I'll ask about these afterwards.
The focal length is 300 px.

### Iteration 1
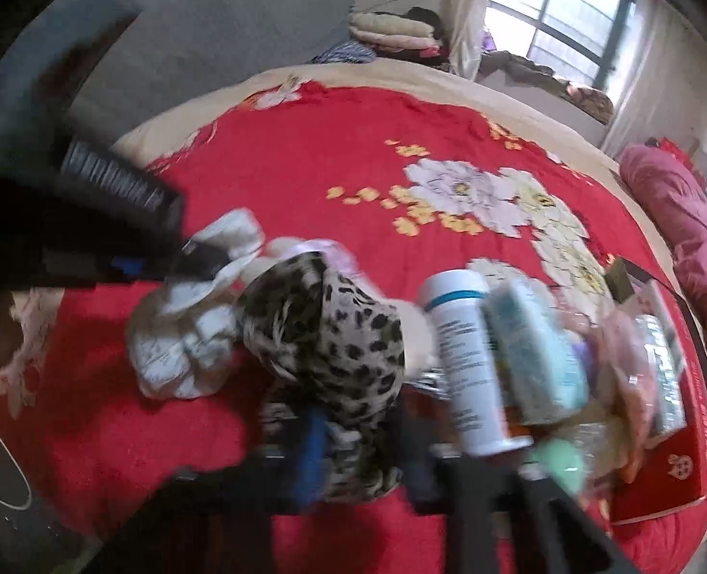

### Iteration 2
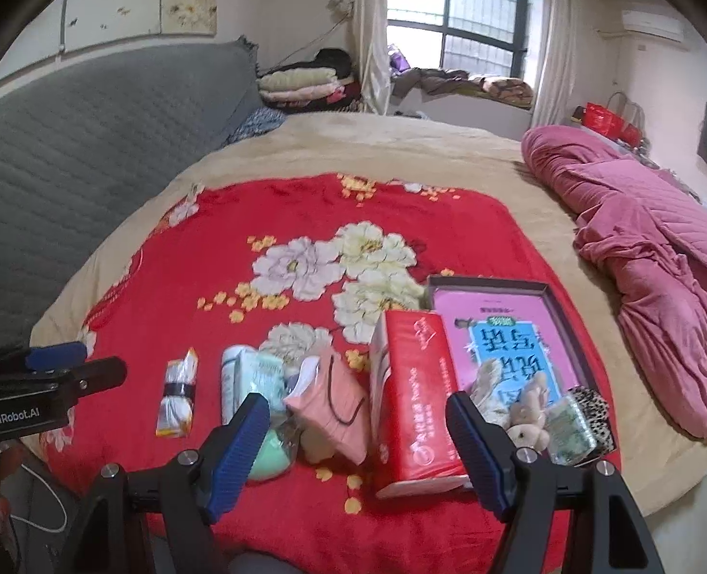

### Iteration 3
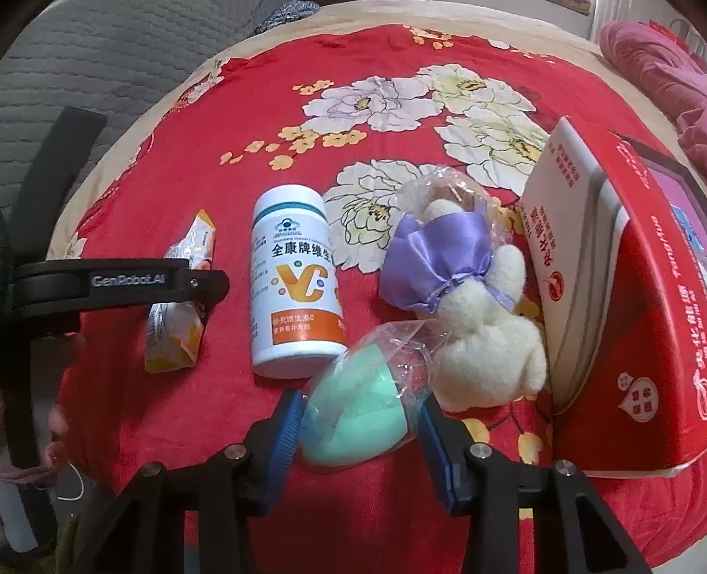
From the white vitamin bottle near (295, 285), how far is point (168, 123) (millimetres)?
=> about 509 millimeters
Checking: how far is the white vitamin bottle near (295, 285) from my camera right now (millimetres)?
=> about 137 millimeters
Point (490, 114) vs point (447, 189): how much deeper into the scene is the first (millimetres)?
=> about 120 millimeters
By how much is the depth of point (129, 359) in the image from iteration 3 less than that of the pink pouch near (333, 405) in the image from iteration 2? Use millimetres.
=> 80 millimeters
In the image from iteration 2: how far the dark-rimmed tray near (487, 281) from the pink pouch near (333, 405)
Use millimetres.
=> about 323 millimeters
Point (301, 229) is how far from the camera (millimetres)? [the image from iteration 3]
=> about 156 millimeters
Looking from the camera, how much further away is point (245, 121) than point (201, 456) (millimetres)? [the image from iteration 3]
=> about 187 millimeters
